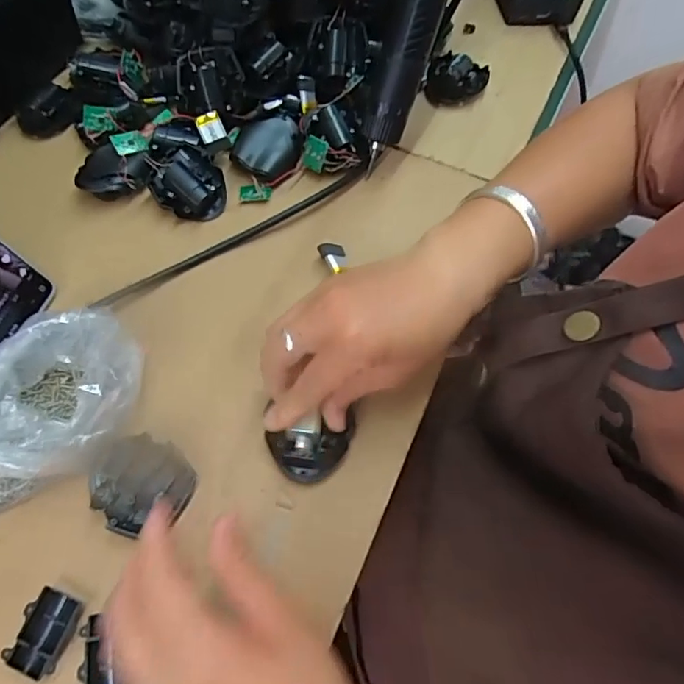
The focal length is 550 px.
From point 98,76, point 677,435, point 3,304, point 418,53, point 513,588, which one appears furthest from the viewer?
point 98,76

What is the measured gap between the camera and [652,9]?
860 mm

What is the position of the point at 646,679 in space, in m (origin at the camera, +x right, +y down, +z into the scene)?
(0.109, 0.121, 0.230)

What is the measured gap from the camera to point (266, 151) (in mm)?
424

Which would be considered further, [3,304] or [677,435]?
[3,304]

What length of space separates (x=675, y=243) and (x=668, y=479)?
0.105 m

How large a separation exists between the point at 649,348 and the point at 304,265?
0.226 metres

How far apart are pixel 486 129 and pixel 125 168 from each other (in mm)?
321

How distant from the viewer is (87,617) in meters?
0.292

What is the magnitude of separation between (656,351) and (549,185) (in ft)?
0.466

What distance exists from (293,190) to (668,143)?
25.3 cm

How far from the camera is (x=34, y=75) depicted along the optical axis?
45.3cm

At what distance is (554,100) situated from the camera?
52.5cm

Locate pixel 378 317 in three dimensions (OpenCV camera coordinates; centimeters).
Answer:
(1.7, -1.6, 29.5)

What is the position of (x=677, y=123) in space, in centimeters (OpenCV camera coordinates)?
(18.7, -12.8, 32.3)

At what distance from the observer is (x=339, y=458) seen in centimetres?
34.8

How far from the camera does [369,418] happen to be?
1.167ft

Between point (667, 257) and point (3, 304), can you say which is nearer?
point (667, 257)

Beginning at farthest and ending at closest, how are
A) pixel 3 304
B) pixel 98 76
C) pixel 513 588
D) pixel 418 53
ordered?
pixel 98 76
pixel 418 53
pixel 3 304
pixel 513 588

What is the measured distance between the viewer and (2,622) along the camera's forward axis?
0.297 metres

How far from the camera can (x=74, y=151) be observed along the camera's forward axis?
0.430 meters

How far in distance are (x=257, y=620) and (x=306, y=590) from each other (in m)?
0.068
